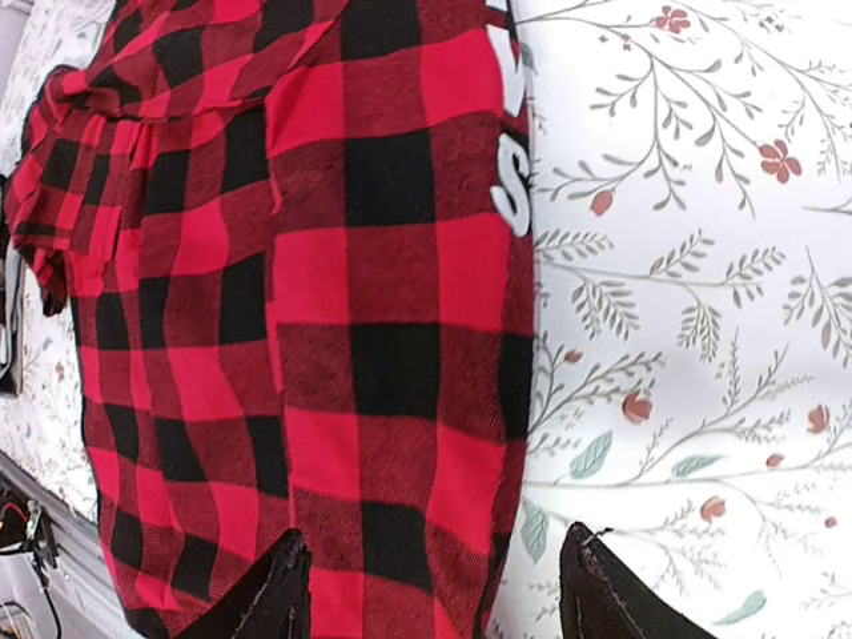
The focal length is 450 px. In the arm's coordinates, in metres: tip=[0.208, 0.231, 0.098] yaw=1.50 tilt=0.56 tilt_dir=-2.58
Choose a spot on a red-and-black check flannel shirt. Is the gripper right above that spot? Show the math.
Red-and-black check flannel shirt: pixel (360, 333)
Going straight down, the gripper lands at: (493, 471)
Error right in the picture ≈ -0.056 m
Error up in the picture ≈ 0.047 m
Picture right, in the arm's axes = (cos(yaw), sin(yaw)) = (cos(1.50), sin(1.50)) = (0.071, 0.997)
Picture up, in the arm's axes = (-sin(yaw), cos(yaw)) = (-0.997, 0.071)
Move = error right · picture right + error up · picture up = -0.056 · (0.071, 0.997) + 0.047 · (-0.997, 0.071) = (-0.051, -0.052) m
New position = tip + move = (0.208, 0.231) + (-0.051, -0.052) = (0.157, 0.179) m
Length of the move = √((-0.051)² + (-0.052)²) = 0.073 m
Lined up (within 0.02 m)? 0.073 ≥ 0.02, so no
